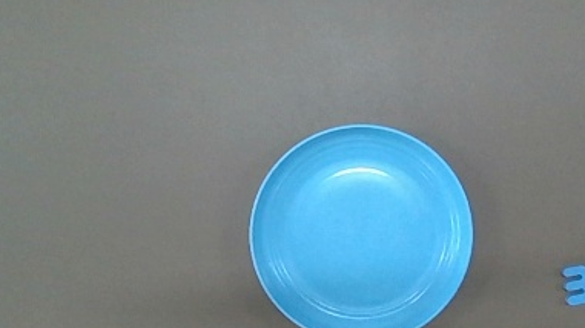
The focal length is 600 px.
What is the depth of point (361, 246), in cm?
55.1
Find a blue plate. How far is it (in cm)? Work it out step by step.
Pixel: (361, 219)
Edge pixels: (251, 235), (472, 235)
Apparent span = 472 - 251 = 221 px
True span ≈ 19.8 cm
Distance from the camera = focal length × true span / apparent span = 600 × 19.8 / 221 = 53.8 cm
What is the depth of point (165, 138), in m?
0.55
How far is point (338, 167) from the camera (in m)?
0.54
